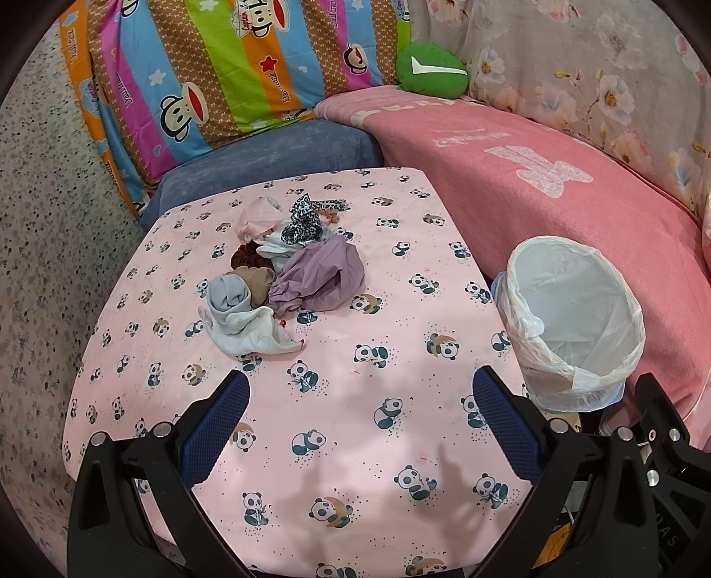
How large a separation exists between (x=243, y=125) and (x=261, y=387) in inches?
39.14

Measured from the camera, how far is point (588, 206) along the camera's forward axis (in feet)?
1.219

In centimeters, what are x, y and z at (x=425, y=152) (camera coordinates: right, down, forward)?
(15.2, -33.1, 58.1)

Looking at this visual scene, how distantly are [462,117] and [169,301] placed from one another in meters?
0.932

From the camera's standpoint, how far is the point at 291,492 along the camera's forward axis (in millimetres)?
186

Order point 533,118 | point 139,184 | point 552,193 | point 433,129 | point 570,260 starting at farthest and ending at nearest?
point 533,118
point 139,184
point 433,129
point 552,193
point 570,260

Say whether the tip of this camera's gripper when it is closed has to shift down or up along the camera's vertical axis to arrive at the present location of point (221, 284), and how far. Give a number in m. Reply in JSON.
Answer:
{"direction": "up", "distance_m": 0.043}

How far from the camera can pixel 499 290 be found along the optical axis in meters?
0.326

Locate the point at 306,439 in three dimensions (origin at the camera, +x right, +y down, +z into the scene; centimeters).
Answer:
(-5.0, 13.4, 22.0)

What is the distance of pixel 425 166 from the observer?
1.988ft

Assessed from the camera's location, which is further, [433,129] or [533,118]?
[533,118]

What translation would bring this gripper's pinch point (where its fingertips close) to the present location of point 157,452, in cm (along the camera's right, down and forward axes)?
(-5.9, 1.1, -7.9)

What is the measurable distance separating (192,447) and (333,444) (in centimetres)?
18.1

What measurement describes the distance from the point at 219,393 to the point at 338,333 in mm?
209

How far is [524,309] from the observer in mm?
272

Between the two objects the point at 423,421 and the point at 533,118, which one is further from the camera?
the point at 533,118

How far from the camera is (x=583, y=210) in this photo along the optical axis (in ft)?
1.189

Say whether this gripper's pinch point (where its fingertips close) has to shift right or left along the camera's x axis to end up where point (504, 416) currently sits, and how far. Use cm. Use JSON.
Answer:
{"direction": "right", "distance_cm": 5.1}

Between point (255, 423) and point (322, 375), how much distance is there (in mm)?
85

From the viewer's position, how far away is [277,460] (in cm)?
20.6

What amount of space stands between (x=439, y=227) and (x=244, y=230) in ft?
0.935

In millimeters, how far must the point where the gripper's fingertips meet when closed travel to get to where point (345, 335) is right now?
162

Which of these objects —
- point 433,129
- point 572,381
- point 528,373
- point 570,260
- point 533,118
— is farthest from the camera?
point 533,118

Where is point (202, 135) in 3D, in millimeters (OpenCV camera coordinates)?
(-583, -571, 759)

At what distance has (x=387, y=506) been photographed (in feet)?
0.576

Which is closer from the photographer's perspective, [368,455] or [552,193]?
[368,455]

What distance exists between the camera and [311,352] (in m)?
0.280
